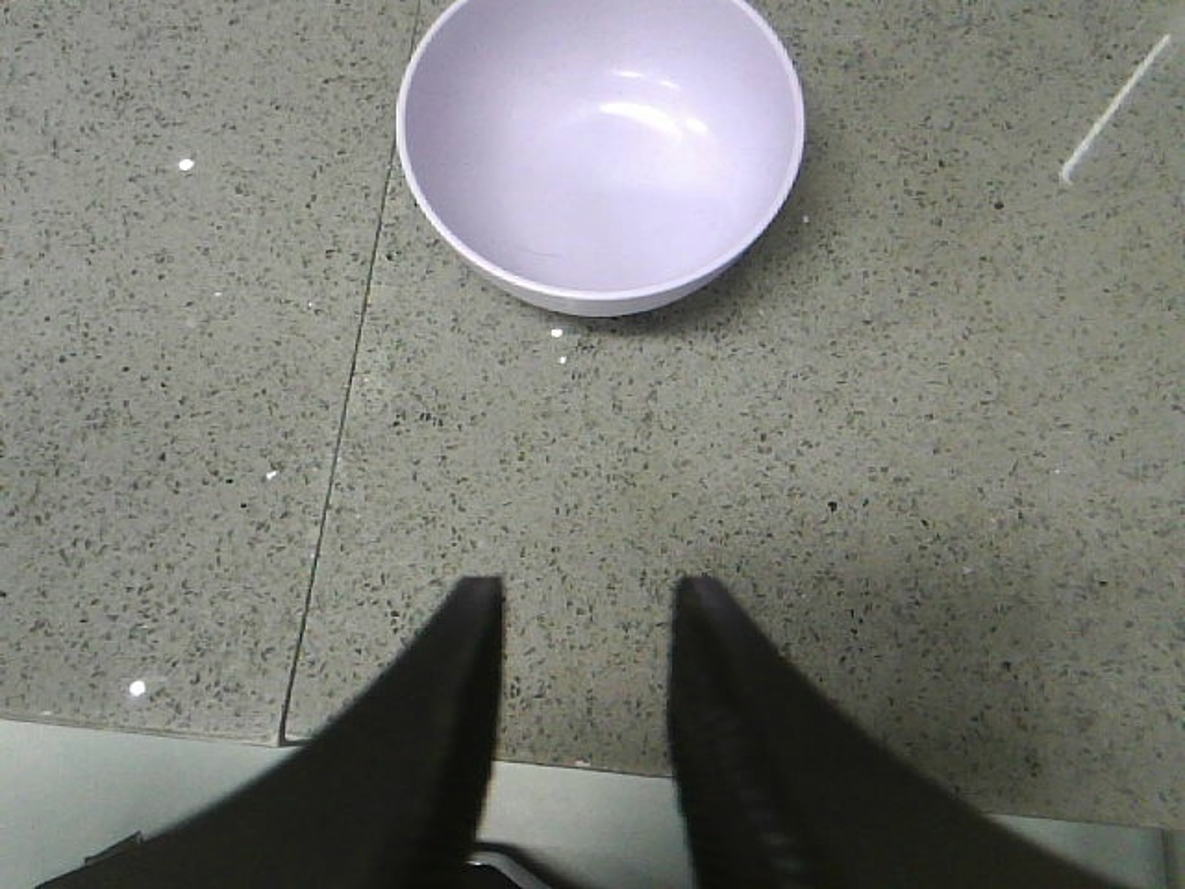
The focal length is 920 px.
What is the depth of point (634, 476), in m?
0.32
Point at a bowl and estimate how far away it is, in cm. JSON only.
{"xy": [598, 149], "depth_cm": 35.1}
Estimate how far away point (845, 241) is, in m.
0.35
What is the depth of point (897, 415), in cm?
33.0
